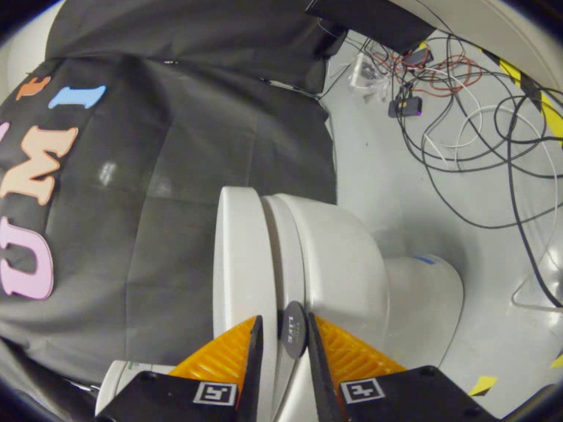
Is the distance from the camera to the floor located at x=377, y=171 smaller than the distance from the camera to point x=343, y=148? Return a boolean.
true

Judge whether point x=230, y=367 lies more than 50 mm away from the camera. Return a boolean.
true

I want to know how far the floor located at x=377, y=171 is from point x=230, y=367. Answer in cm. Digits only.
64.6

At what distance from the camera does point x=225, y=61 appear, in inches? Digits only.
35.4

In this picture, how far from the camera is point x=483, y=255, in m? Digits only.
0.286

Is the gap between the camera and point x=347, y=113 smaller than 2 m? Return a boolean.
true

